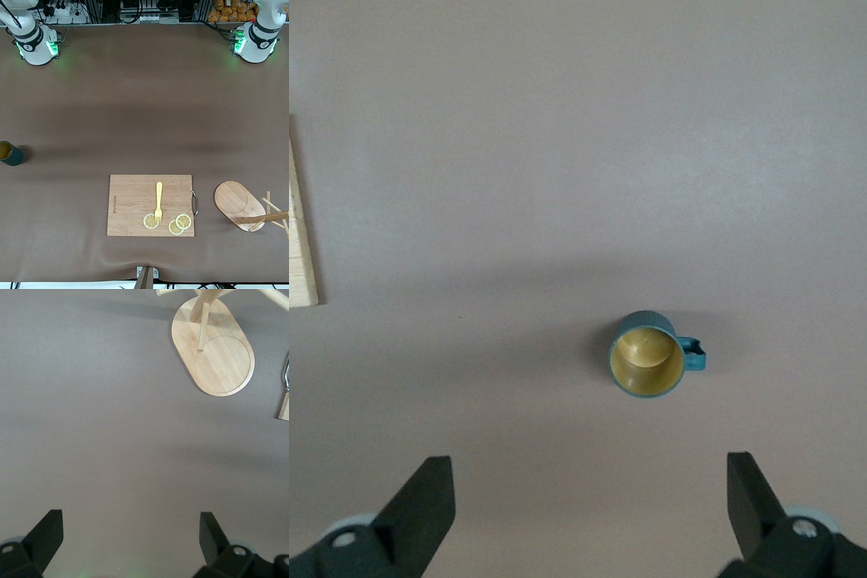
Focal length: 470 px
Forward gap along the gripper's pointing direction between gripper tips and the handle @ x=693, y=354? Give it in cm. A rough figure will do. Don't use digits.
thirty-seven centimetres

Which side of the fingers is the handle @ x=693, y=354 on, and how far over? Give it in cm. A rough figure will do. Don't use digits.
right by ten centimetres

